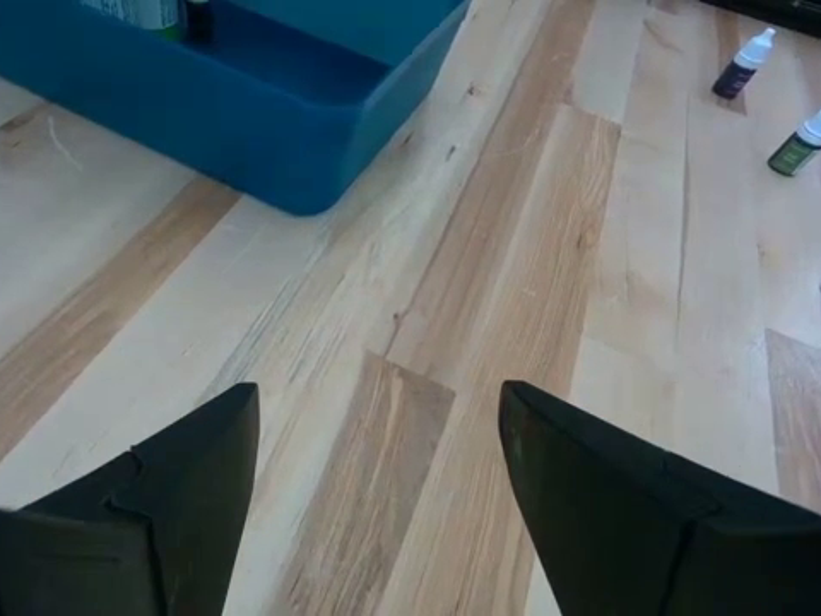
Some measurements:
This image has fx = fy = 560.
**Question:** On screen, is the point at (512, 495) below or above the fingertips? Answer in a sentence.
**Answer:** The point at (512, 495) appears below the fingertips in the picture.

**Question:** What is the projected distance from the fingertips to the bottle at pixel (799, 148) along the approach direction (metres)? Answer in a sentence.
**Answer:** Along where the gripper points, the separation between its tips and the bottle at pixel (799, 148) is 0.274 metres.

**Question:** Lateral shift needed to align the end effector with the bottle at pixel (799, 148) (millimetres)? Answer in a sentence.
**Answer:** Centering the tool tip on the bottle at pixel (799, 148) calls for a sideways translation of 290 millimetres to the right.

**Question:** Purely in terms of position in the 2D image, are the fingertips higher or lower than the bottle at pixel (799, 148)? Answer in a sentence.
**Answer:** The fingertips are lower in the 2D image.

